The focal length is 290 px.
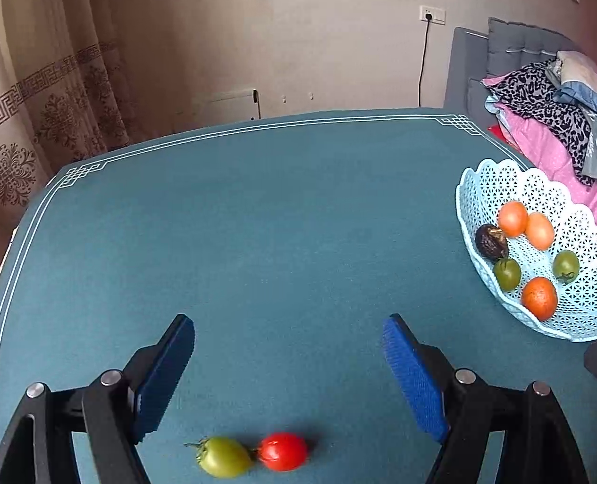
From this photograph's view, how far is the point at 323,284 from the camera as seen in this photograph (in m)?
0.232

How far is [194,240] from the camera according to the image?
10.20 inches

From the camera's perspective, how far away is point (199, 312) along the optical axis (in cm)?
21.1

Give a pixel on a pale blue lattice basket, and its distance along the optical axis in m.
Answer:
[525, 183], 0.261 m

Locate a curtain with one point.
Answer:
(48,99)

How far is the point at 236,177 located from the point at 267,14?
1.130 metres

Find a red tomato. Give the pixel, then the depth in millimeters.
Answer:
(283,451), 132 millimeters

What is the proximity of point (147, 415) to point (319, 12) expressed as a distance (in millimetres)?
1457

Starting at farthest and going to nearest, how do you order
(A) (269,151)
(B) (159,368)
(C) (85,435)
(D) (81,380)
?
(A) (269,151) → (D) (81,380) → (C) (85,435) → (B) (159,368)

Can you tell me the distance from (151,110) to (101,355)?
4.355ft

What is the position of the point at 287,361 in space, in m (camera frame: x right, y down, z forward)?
(-0.007, 0.083, 0.190)

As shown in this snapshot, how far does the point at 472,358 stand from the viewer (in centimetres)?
18.4

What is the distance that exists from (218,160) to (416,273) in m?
0.266

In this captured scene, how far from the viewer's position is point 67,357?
0.170m

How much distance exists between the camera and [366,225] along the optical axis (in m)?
0.275

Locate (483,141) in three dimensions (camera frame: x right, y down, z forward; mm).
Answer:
(318, -171, 403)

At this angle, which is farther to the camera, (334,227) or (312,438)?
(334,227)

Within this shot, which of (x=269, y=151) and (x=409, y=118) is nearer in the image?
(x=269, y=151)

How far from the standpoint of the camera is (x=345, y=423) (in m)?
0.161

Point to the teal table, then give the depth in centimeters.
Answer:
(269, 226), 27.3 centimeters

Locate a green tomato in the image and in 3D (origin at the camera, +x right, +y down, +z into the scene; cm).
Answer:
[223,456], at (-4.0, 12.0, 12.6)

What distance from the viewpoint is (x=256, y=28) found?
1.021 m
